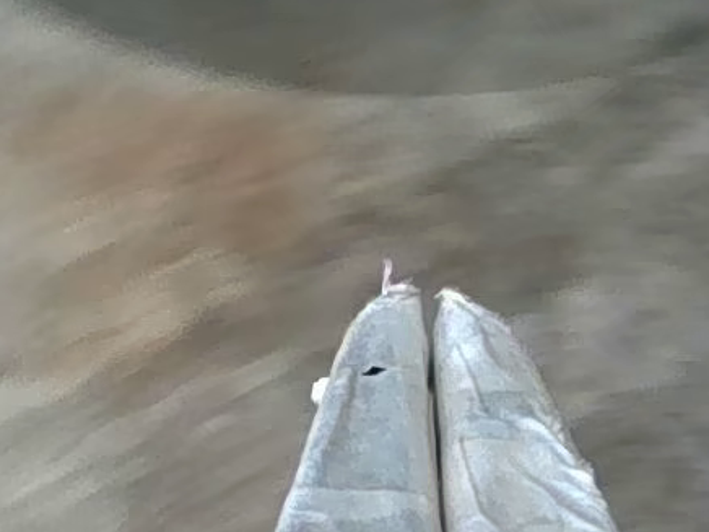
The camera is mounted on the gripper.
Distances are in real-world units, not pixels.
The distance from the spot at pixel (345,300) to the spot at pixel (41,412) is 232 millimeters.
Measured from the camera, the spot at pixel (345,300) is 777 millimeters away.
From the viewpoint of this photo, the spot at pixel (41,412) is 729 millimeters away.
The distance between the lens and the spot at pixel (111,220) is 812 millimeters.
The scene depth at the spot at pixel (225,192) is 829 millimeters.
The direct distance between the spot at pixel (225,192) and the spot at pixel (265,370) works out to 156 millimeters.
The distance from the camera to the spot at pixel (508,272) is 805 millimeters.
